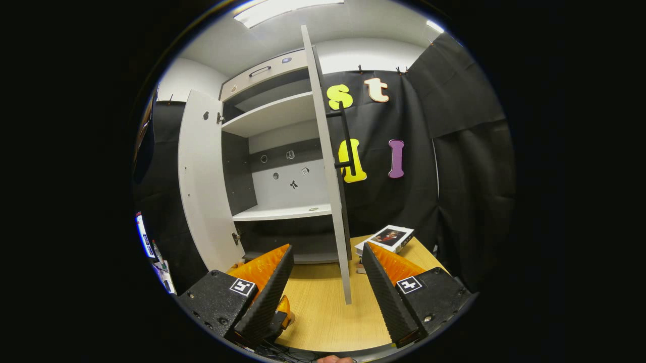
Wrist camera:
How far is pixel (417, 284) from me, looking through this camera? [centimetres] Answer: 6.0 centimetres
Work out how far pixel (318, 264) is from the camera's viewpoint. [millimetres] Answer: 619 millimetres
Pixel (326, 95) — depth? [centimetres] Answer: 92.7 centimetres
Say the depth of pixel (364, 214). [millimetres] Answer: 1016 millimetres
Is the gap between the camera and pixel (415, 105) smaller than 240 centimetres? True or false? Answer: true
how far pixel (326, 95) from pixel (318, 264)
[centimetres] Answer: 112.2 centimetres
